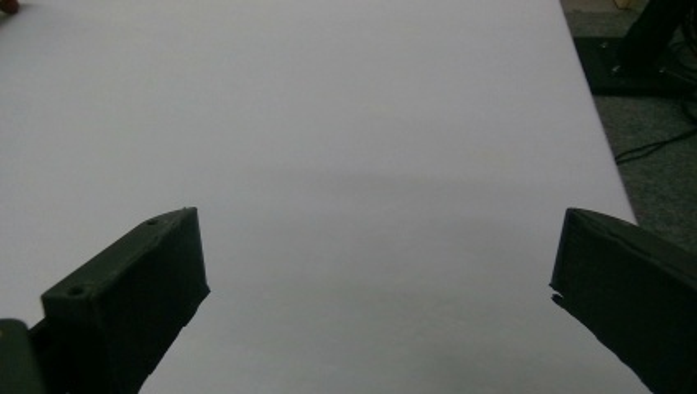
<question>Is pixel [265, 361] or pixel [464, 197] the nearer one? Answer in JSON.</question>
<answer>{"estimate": "pixel [265, 361]"}</answer>
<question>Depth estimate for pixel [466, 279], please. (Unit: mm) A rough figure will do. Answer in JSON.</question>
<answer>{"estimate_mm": 153}</answer>
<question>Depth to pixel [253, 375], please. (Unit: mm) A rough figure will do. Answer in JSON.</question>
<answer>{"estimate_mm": 138}</answer>
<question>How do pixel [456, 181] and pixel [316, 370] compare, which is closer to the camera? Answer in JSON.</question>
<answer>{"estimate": "pixel [316, 370]"}</answer>
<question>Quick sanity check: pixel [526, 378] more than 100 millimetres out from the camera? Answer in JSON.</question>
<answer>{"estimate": true}</answer>
